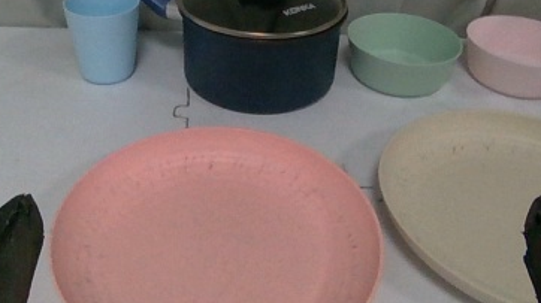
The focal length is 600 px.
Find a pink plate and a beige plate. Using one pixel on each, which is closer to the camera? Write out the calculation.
Pink plate: pixel (218, 250), depth ≈ 42.8 cm
Beige plate: pixel (464, 175), depth ≈ 49.9 cm
Compare the depths: 42.8 < 49.9
Answer: pink plate
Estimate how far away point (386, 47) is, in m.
0.681
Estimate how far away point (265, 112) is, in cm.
58.2
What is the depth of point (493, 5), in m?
0.698
